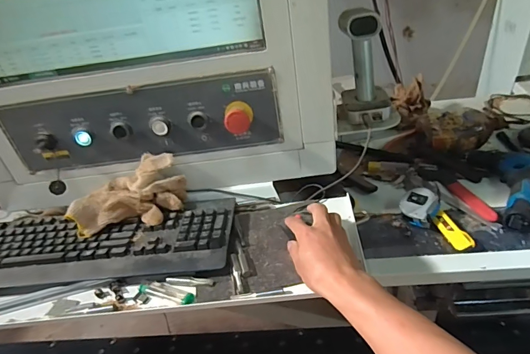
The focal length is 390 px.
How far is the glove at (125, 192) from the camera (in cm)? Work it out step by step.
Endpoints: (80, 237), (178, 173)
Physical span ≈ 19.5 cm
Span in pixels = √((178 − 80)² + (237 − 173)²) = 117 px
Depth = focal length × physical span ÷ span in pixels = 390 × 19.5 ÷ 117 = 65.0 cm
